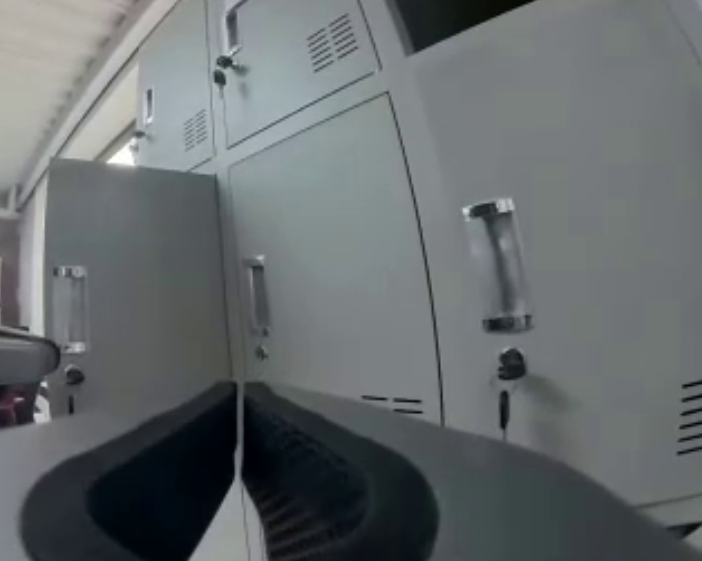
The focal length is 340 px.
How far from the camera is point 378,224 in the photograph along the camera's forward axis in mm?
359

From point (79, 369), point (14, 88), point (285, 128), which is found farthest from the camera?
point (14, 88)

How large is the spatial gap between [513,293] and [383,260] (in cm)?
12.7

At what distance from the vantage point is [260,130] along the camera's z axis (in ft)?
1.43

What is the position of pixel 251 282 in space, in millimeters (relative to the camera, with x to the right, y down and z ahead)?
(-134, 5, 448)

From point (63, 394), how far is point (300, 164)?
1.340 ft

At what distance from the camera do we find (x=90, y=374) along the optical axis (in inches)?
12.77

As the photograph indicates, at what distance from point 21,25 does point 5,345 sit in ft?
7.19

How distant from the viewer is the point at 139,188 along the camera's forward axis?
0.39m

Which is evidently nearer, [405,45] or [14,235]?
[405,45]

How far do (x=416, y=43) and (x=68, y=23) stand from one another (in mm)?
2048

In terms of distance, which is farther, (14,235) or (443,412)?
(14,235)

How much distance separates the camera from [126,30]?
4.183ft

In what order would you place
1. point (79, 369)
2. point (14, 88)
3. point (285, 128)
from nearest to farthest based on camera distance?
point (79, 369) < point (285, 128) < point (14, 88)

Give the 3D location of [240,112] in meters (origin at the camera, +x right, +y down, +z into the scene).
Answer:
(-0.159, -0.256, 0.453)

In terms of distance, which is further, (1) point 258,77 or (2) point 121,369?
(1) point 258,77

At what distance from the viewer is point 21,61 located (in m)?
1.12

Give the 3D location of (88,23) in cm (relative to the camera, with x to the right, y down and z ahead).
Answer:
(-135.5, -141.3, 113.1)

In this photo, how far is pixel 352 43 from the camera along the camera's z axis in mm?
358

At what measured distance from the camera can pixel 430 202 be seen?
1.088 ft

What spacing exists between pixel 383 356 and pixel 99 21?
7.056 ft

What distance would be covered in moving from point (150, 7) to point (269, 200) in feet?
5.64

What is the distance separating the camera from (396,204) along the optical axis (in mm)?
349
